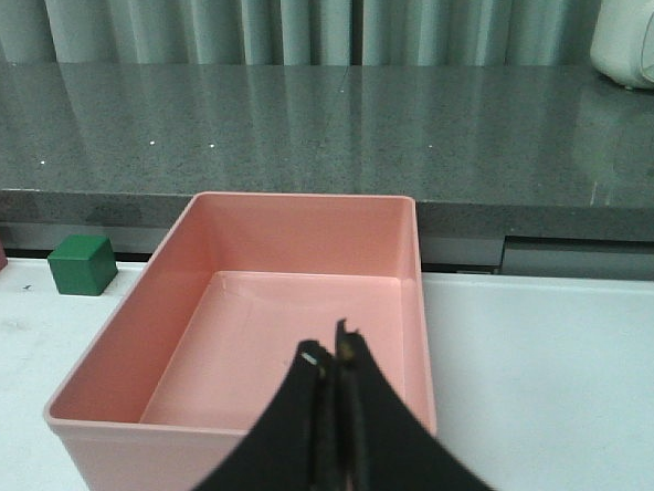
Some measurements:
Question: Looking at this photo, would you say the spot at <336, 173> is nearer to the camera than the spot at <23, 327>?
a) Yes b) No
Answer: b

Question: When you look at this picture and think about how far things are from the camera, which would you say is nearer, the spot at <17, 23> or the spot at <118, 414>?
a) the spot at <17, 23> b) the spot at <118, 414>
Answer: b

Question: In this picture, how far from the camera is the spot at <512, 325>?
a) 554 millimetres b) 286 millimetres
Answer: a

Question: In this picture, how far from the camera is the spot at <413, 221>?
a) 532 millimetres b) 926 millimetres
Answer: a

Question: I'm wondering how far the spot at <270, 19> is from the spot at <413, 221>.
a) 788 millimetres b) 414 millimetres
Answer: a

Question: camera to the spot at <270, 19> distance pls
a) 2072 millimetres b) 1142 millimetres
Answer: b

